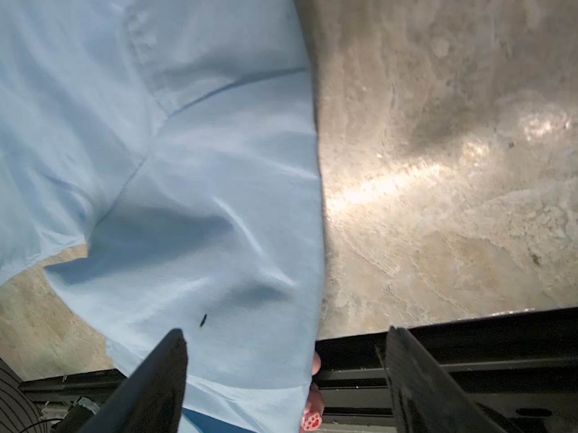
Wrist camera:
Give the depth of the fabric seen at <76, 84> relative to the camera. Answer in centimeters.
=> 18.8 centimetres or so.
How far laterally do the gripper fingers have to travel to be aligned with the fabric seen at <76, 84>? Answer in centimeters.
=> 12.7 centimetres left to line up with the fabric seen at <76, 84>.
Am I supposed to move up or down in my camera frame to point at the fabric seen at <76, 84>?
=> It has to go up to point at the fabric seen at <76, 84>.
